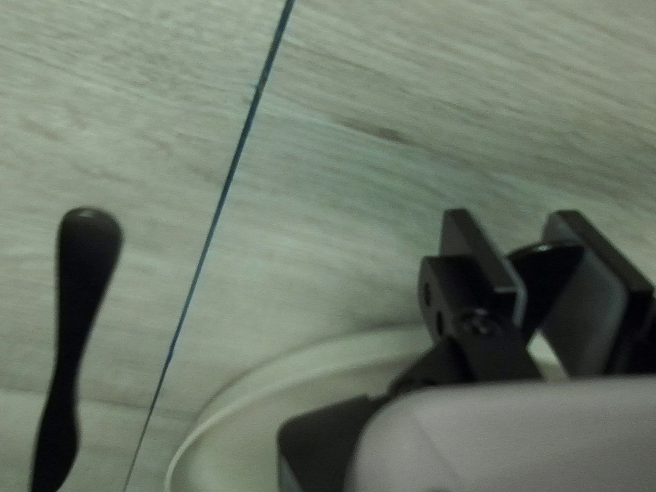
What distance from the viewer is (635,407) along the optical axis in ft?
0.274

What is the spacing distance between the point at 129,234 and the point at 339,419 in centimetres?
12.2

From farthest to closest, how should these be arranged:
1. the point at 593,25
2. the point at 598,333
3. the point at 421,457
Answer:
the point at 593,25 → the point at 598,333 → the point at 421,457

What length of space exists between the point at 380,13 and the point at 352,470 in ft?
0.386

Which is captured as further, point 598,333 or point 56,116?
point 56,116

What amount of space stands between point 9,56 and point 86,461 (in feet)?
0.779

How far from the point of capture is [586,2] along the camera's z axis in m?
0.157

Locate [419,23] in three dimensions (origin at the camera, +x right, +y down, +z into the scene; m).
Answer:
(0.024, -0.059, 0.156)

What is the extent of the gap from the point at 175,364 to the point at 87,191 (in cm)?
10.0

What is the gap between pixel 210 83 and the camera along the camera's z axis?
0.530 feet

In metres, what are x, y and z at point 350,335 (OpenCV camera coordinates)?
(0.009, 0.038, 0.246)

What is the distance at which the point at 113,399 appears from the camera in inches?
10.53

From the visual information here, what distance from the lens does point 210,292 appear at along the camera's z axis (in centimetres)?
22.2

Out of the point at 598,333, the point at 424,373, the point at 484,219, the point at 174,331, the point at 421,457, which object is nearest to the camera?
the point at 421,457

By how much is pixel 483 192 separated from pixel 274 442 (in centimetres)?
17.9

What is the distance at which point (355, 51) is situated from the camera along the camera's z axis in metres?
0.159

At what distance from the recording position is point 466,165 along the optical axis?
191 millimetres

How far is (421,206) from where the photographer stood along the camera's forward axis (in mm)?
202

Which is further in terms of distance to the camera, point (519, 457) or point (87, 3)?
point (87, 3)

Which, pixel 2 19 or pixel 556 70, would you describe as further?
pixel 556 70

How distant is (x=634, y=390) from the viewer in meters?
0.087

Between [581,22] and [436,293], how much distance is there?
85mm

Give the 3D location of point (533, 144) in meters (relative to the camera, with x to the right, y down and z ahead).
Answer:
(0.064, -0.032, 0.188)
